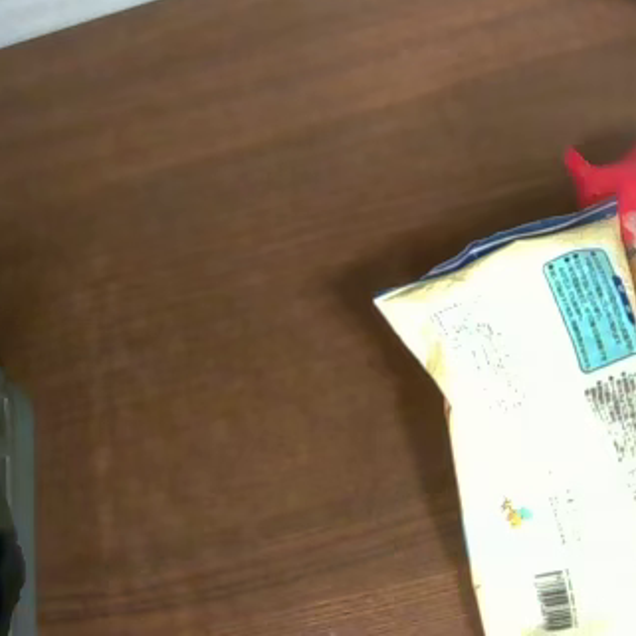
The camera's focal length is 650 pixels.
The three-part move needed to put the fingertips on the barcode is one hundred six millimetres to the right, one hundred ninety-three millimetres down and one hundred thirty-nine millimetres forward.
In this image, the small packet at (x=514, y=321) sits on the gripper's right.
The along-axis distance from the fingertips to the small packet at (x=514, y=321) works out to two hundred twelve millimetres.
